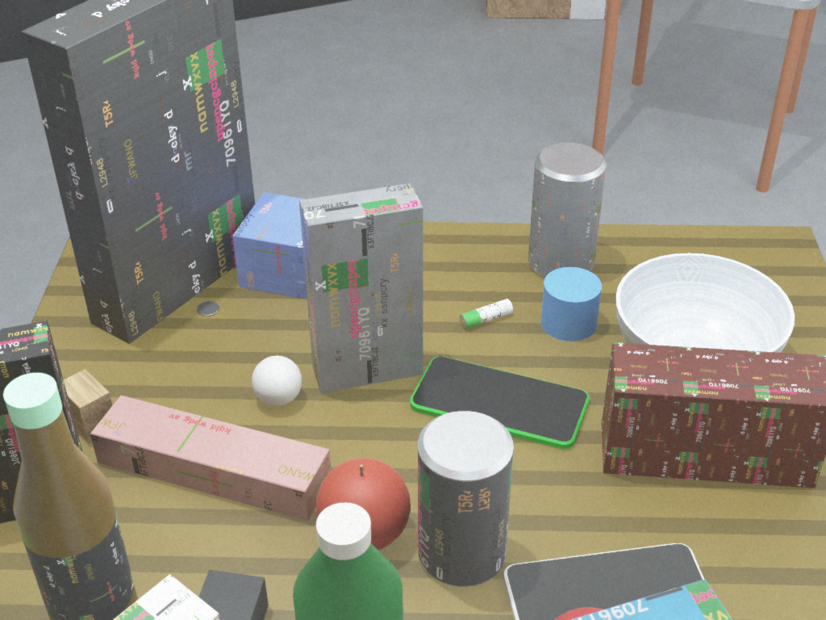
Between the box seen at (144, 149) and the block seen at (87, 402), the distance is 21.9 cm.
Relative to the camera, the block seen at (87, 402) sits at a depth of 94.0 cm.
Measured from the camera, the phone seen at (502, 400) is 98.7 cm away.
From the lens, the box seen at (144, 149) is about 98.2 cm away.
